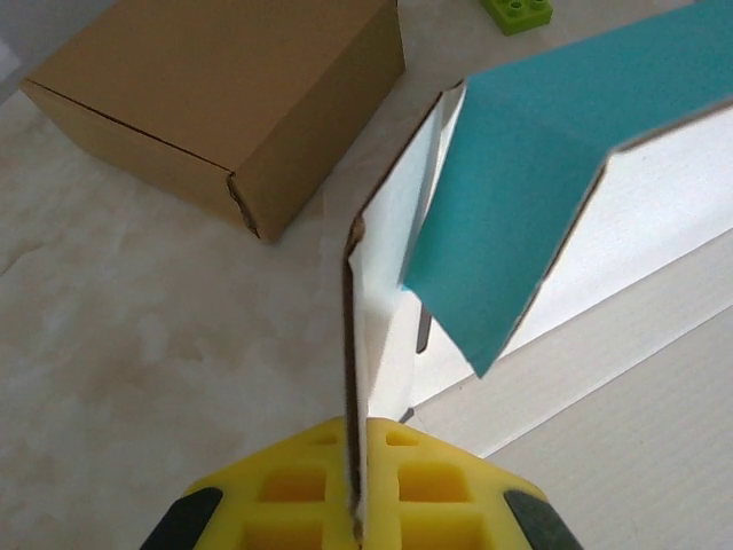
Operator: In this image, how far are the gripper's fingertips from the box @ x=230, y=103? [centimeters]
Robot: Approx. 18.1 cm.
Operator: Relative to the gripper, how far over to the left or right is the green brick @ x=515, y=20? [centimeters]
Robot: 9.8 cm to the right.
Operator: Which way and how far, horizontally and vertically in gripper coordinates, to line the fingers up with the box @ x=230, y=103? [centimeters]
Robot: 6.4 cm to the left, then 5.3 cm up.
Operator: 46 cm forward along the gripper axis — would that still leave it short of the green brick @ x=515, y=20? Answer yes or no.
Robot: No.
